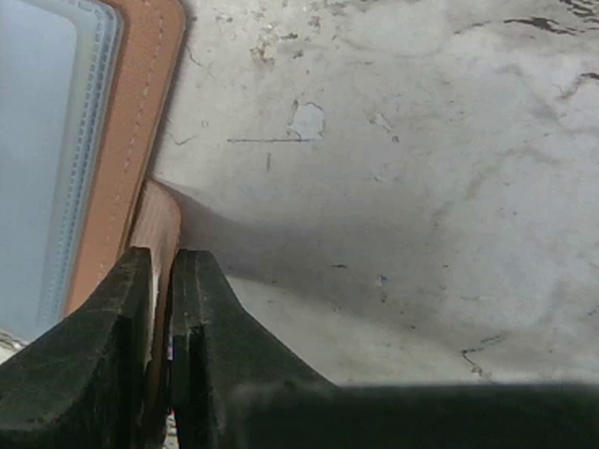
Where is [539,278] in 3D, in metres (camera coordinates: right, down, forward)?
(0.044, 0.010, 0.140)

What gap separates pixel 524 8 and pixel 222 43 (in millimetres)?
52

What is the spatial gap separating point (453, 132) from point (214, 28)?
1.85 inches

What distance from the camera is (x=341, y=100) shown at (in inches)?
5.10

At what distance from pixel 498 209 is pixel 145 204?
0.071 metres

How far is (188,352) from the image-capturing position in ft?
0.302

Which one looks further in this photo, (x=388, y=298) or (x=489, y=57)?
(x=388, y=298)

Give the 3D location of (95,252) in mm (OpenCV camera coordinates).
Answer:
(-46, 6, 156)

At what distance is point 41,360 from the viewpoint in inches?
3.31

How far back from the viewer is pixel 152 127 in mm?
139

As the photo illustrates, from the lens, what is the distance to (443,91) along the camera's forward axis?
0.125 m

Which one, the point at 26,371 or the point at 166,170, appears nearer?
the point at 26,371

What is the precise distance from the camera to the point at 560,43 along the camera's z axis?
0.116 meters

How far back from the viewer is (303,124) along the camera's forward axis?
13.4cm

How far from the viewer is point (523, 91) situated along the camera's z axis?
0.122 metres

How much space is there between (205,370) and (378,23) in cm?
6.8

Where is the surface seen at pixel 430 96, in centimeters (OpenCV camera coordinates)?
(2.2, -2.2, 12.6)

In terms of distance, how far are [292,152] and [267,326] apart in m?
0.045

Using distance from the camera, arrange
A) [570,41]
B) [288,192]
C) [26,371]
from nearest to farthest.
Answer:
[26,371]
[570,41]
[288,192]

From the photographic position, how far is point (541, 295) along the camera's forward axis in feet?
0.464

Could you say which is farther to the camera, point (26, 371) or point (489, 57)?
point (489, 57)

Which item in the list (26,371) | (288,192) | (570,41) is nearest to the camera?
(26,371)

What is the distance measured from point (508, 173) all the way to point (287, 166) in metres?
0.040
